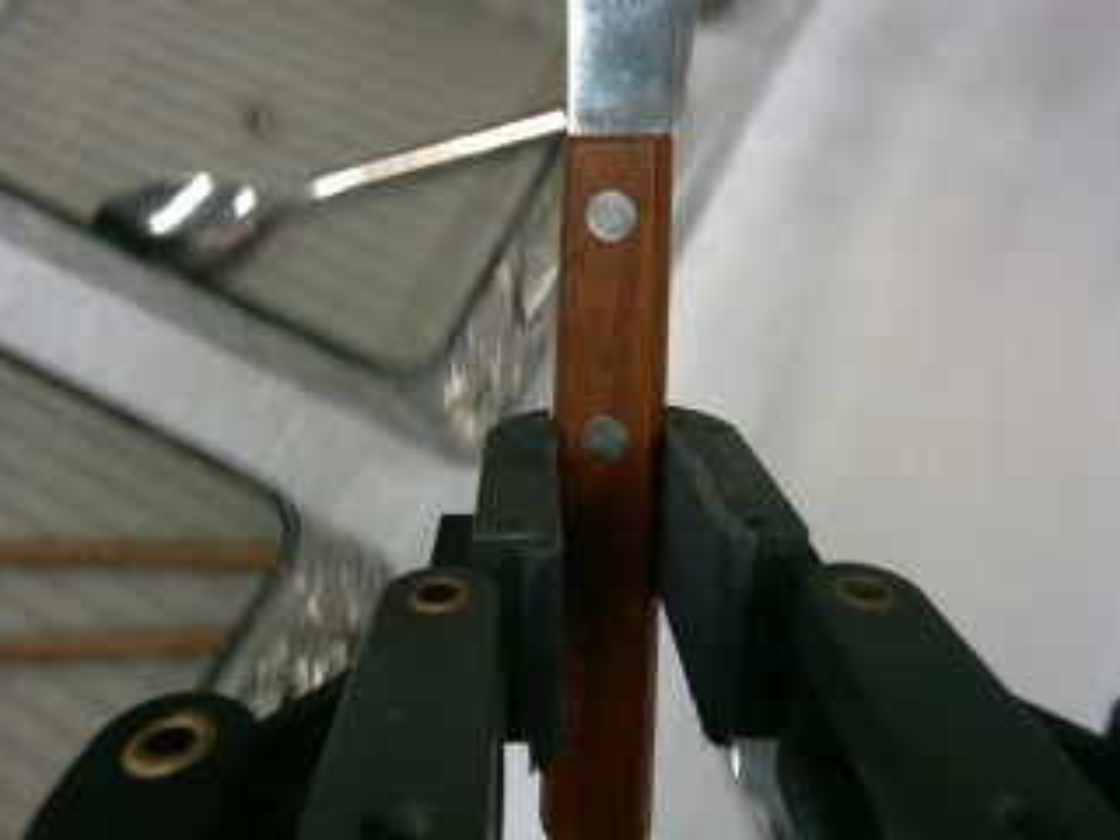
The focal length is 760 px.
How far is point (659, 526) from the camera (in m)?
0.091
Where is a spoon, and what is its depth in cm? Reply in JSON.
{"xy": [194, 208], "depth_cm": 25.3}
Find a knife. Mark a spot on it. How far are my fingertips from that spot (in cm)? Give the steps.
Where the fingertips would meet: at (611, 464), depth: about 11.2 cm
Knife: at (610, 351), depth: about 8.2 cm
Ahead = object depth - fingertip depth = 8.2 - 11.2 = -3.0 cm
Right of the fingertips: about -0.3 cm
Down from the fingertips: about -1.4 cm
Distance = sqrt(ahead^2 + right^2 + down^2) = sqrt((-3.0)^2 + (-0.3)^2 + (-1.4)^2) = 3.3 cm
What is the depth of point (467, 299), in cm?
23.5
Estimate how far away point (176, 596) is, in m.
0.212
